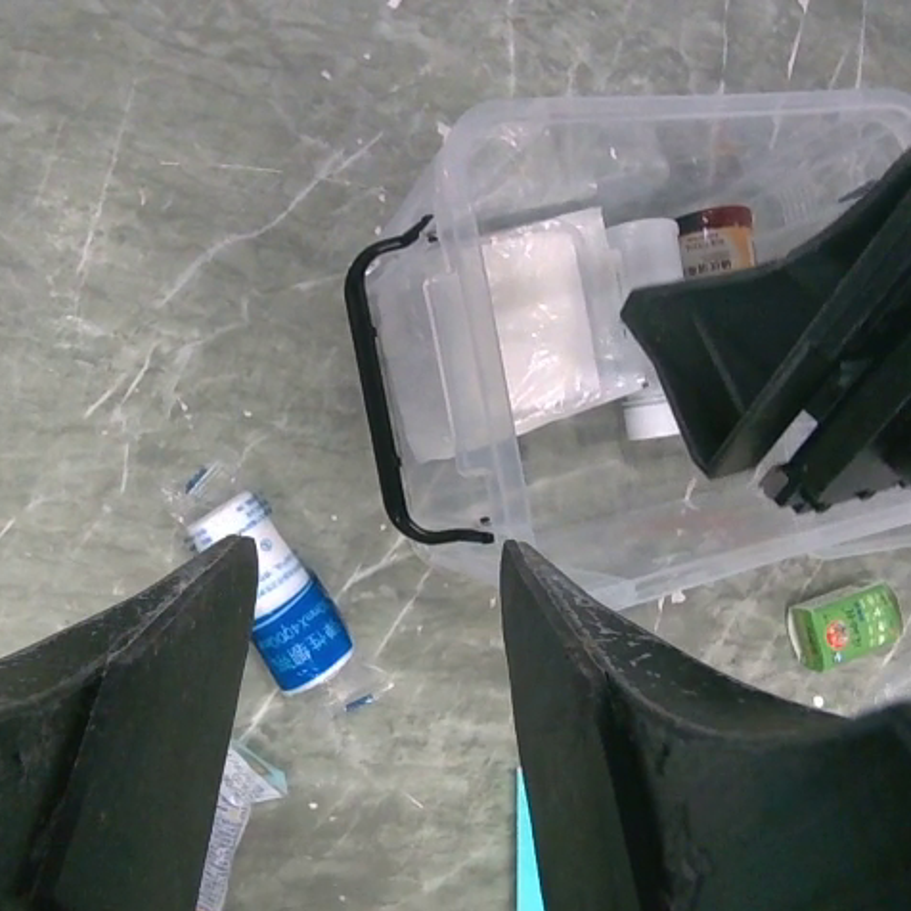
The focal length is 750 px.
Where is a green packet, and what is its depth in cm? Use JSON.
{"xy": [841, 626], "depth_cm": 39.6}
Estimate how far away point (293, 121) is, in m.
0.337
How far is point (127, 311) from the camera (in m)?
0.312
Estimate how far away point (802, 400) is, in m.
0.202
